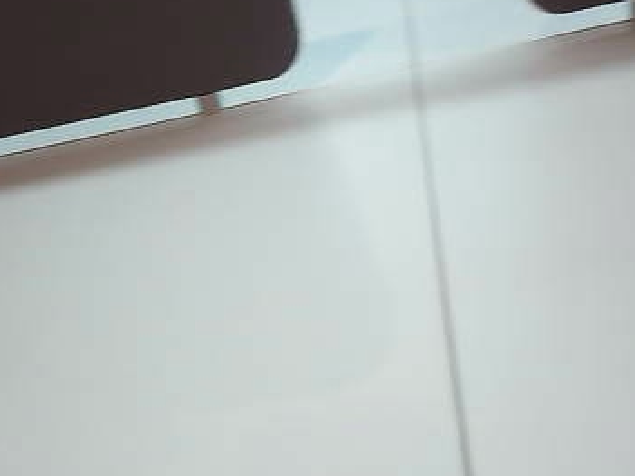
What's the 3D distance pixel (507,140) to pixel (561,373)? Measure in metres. 0.269 m.
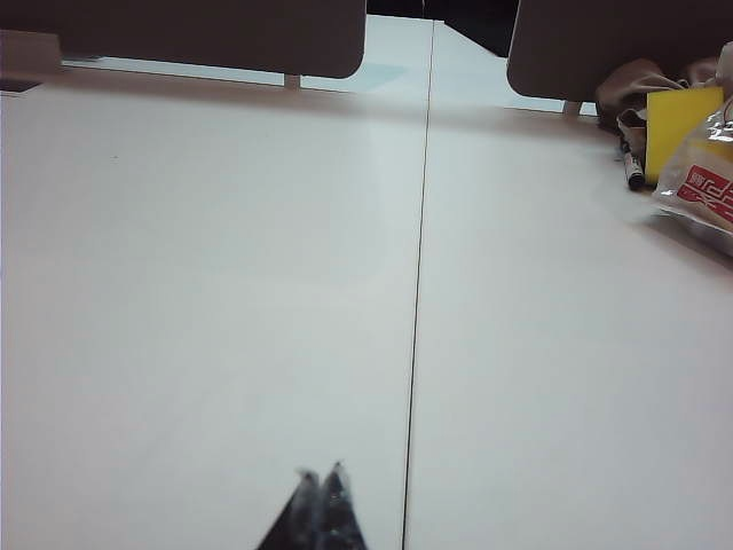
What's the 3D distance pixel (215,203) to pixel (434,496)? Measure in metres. 0.320 m.
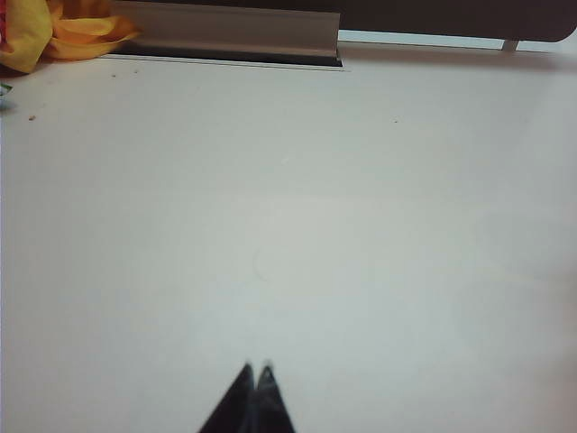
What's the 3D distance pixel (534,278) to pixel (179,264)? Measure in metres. 0.249 m.
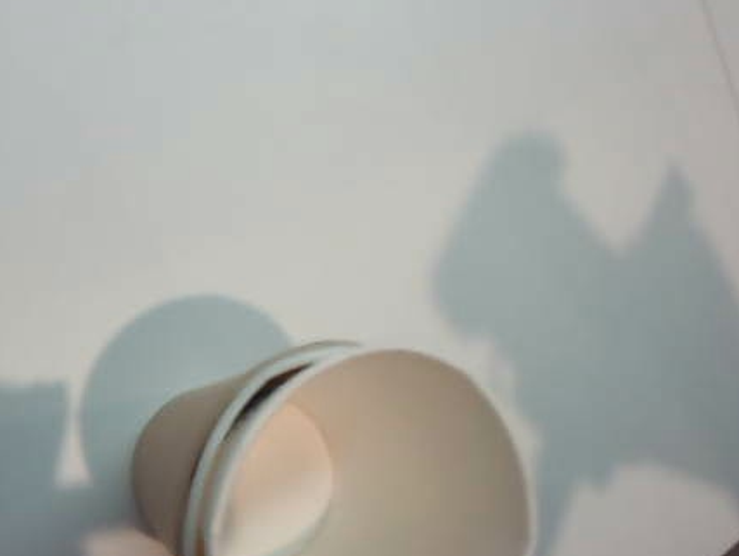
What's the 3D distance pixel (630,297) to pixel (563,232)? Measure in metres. 0.048 m.
